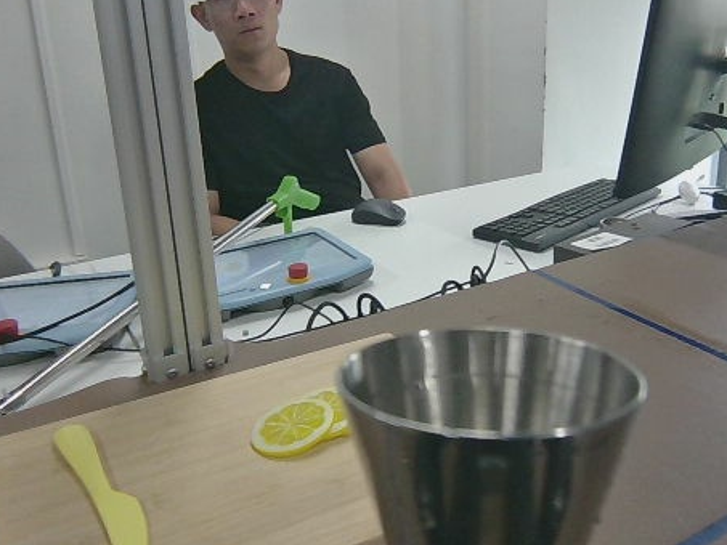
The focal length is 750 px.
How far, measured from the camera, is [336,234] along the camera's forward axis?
4.472ft

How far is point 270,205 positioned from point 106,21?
27.40 inches

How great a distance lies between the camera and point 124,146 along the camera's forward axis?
1.909ft

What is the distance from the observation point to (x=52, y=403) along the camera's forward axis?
0.627m

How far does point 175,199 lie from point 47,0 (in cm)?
195.6

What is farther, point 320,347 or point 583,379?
point 320,347

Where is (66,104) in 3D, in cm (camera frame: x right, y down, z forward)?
(-91.0, -51.7, 235.0)

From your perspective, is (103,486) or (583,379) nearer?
(583,379)

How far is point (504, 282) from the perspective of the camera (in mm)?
826

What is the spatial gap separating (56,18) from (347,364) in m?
2.444

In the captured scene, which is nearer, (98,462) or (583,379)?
(583,379)

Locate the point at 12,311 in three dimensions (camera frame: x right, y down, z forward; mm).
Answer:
(-461, 51, 1023)

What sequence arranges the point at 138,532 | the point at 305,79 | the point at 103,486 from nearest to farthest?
the point at 138,532 < the point at 103,486 < the point at 305,79

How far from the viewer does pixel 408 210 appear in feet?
4.859

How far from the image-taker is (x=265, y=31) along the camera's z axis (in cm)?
162.4

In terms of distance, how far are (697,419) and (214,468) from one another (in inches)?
13.86

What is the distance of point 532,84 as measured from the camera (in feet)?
7.961

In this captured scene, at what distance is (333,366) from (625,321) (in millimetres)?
294

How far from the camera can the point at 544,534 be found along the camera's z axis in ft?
0.363

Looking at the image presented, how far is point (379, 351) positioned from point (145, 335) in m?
0.526

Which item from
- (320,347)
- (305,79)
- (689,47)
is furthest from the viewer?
(305,79)

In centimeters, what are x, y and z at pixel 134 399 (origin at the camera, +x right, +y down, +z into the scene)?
(-18.2, 10.1, 61.4)

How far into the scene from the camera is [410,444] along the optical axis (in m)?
0.110
